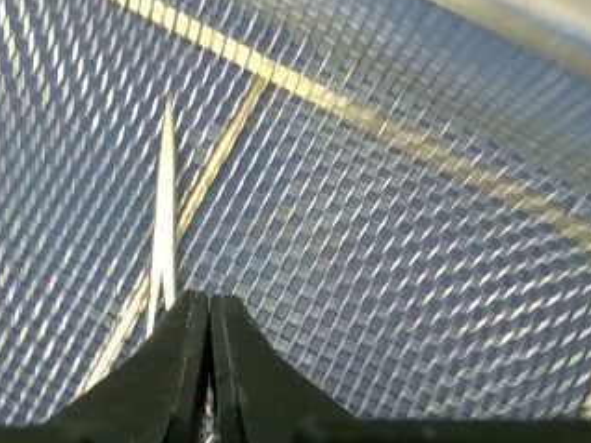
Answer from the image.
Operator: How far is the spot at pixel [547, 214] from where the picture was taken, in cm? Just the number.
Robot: 27.2
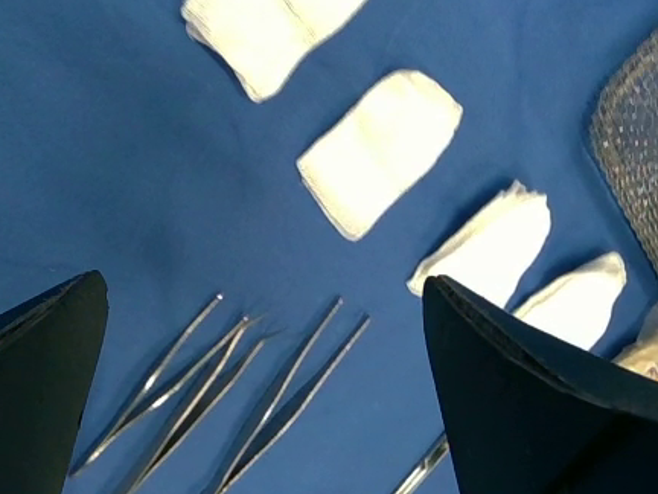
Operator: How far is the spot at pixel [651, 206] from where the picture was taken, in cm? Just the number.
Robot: 31.1
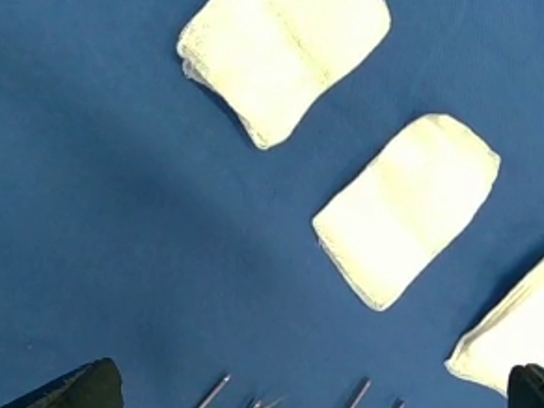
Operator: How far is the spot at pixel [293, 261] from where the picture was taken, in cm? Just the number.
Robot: 26.4
